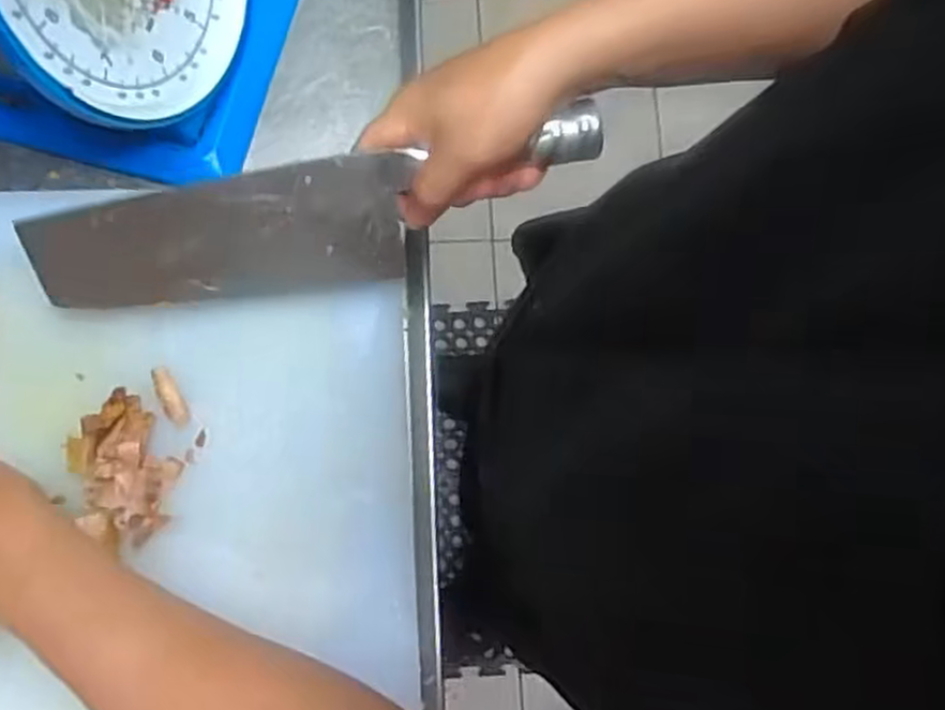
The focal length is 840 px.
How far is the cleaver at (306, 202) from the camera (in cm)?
48.9
